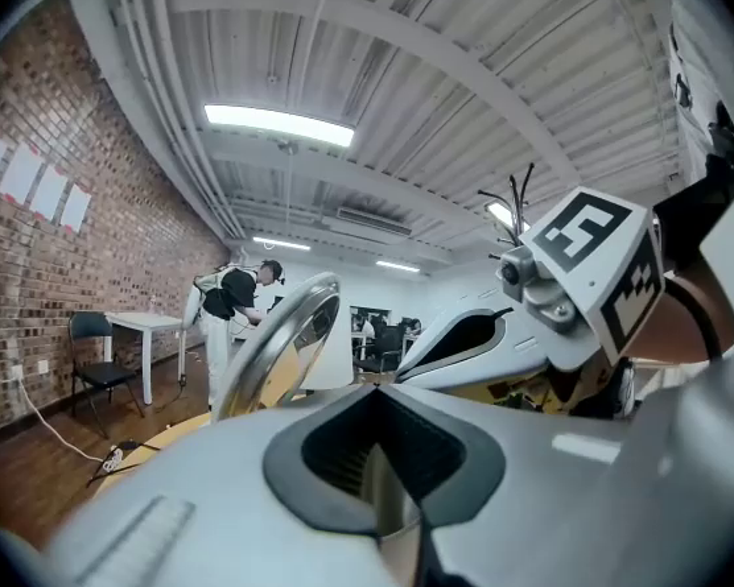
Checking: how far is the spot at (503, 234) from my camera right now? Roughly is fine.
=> 3.3 m
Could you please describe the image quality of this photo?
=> Wide fisheye distortion, slightly soft
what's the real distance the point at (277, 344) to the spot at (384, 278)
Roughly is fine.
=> 5.0 m
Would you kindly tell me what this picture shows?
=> A fisheye view from a gripper shows a room with a brick wall and a white ribbed ceiling, with a shiny round metal object nearby and a person in a cap standing in the background.
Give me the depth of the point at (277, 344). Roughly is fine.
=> 0.1 m
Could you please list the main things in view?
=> A gripper, black-and-white square markers, a shiny round metal object, a person, chairs, tables, ceiling lights, a brick wall with papers on it, and cables.
